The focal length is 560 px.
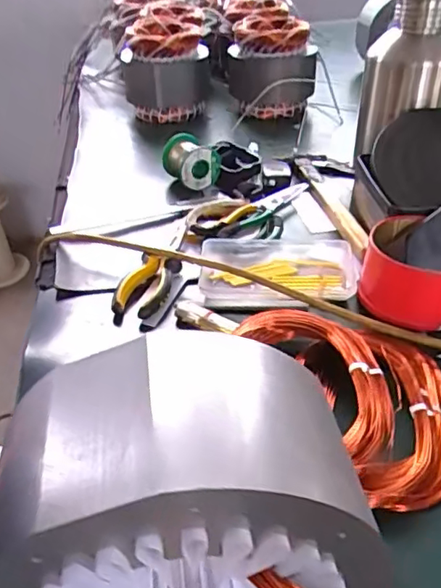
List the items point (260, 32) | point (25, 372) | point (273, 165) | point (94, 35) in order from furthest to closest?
point (94, 35)
point (260, 32)
point (273, 165)
point (25, 372)

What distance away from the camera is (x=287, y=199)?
0.721m

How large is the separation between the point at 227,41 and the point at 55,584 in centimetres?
101.2

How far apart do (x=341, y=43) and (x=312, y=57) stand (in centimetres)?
57.7

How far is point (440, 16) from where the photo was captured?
719 mm

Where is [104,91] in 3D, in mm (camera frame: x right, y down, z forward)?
(-246, -425, 1207)

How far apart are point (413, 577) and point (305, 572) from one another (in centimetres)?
19.6

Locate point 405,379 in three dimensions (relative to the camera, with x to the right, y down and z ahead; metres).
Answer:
(0.149, 0.069, 0.453)

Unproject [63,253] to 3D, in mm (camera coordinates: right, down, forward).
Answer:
(-181, -46, 649)

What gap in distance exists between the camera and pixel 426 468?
0.390 metres

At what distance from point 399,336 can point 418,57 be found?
1.266 feet

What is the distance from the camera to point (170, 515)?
0.166m

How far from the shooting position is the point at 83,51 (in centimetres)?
123.4

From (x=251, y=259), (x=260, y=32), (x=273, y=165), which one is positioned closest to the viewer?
(x=251, y=259)

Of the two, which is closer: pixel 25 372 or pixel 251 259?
pixel 25 372

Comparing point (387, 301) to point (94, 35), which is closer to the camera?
point (387, 301)

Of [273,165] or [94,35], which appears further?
[94,35]

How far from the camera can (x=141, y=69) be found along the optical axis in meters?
0.993

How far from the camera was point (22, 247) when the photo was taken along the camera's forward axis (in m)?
2.189

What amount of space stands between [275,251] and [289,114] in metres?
0.503

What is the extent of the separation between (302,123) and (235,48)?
0.570 feet

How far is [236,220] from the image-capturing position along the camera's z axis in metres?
0.675

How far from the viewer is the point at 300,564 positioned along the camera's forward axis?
18.6 cm
